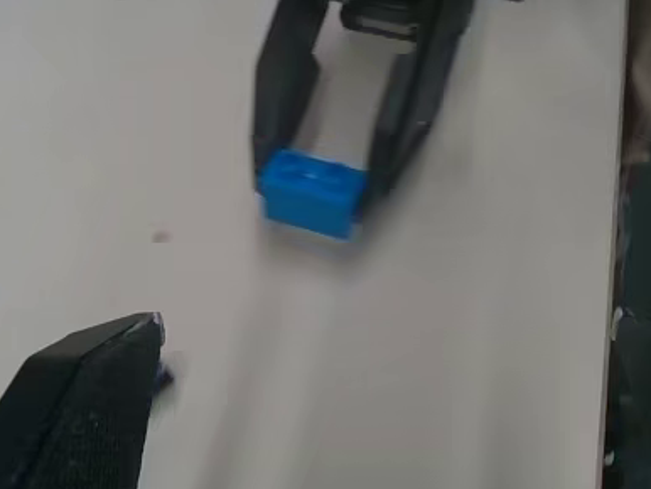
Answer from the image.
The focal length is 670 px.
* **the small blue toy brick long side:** 3.5 centimeters
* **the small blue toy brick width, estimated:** 2.5 centimeters
